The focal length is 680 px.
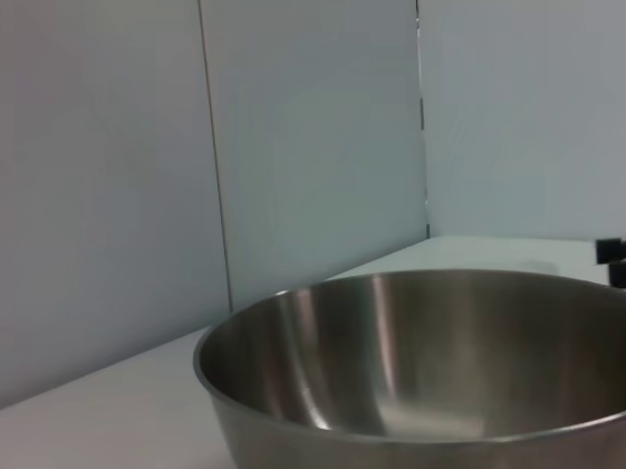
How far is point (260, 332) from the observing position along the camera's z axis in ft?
1.222

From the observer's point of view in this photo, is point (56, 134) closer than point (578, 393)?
No

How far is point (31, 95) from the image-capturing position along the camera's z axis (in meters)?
0.521

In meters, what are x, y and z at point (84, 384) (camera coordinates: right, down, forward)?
(-0.178, 0.117, 0.528)

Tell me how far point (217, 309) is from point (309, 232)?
0.545 feet

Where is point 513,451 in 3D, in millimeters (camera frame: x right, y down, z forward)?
(63, 68, 218)

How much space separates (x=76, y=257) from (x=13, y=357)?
0.298 ft

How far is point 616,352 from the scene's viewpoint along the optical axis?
0.343 meters

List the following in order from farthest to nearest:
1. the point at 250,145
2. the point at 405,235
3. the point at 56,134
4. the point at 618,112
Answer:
1. the point at 405,235
2. the point at 618,112
3. the point at 250,145
4. the point at 56,134

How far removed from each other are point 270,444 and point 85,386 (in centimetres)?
32.1

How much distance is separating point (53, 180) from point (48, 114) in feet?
0.170

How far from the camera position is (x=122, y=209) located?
0.587 m

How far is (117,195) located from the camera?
0.583 meters

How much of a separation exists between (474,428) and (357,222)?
491 millimetres

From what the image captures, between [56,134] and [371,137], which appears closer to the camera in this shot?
[56,134]

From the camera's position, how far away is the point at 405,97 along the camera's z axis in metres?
0.953

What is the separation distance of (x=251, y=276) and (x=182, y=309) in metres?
0.097

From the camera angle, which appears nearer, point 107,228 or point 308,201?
point 107,228

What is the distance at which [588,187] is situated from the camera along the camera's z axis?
872mm

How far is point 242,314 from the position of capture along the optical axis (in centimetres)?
36.4

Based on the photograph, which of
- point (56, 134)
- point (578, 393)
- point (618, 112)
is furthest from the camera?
point (618, 112)

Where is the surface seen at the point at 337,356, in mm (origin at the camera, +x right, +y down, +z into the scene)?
(15, 73, 405)

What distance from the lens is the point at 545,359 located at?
38.1cm
